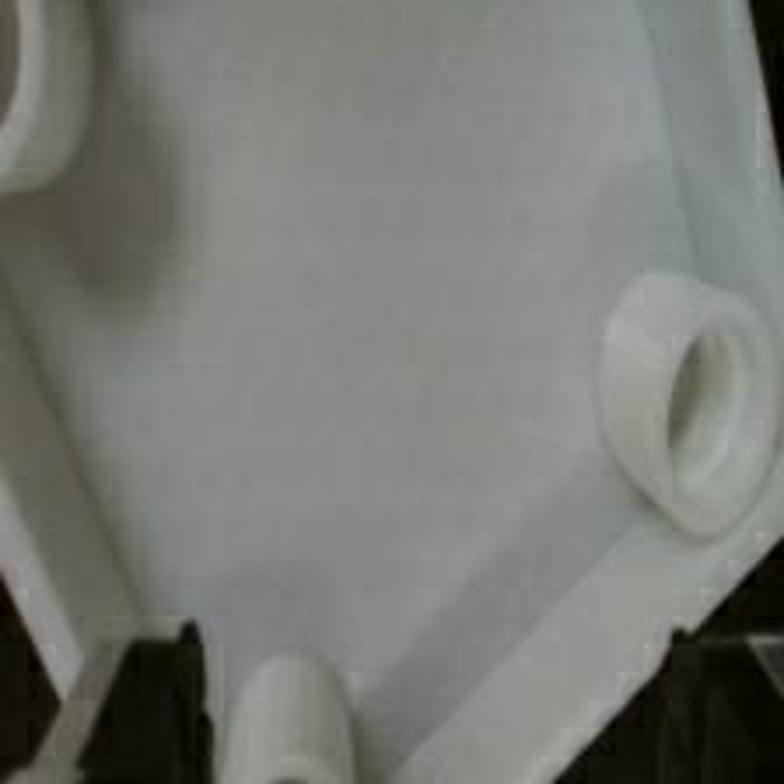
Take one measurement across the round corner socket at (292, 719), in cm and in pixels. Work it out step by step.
Real size ≈ 2.9 cm
Endpoints: (232, 719), (348, 719)
Size in the image = 348 - 232 = 116 px
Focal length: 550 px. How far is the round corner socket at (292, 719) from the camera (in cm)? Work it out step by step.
Distance from the camera = focal length × real size / size in the image = 550 × 2.9 / 116 = 13.8 cm
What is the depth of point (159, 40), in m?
0.12
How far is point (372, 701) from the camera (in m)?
0.15
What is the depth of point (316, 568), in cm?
14.5
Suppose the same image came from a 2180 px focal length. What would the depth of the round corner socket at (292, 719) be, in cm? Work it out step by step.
Distance from the camera = focal length × real size / size in the image = 2180 × 2.9 / 116 = 54.5 cm
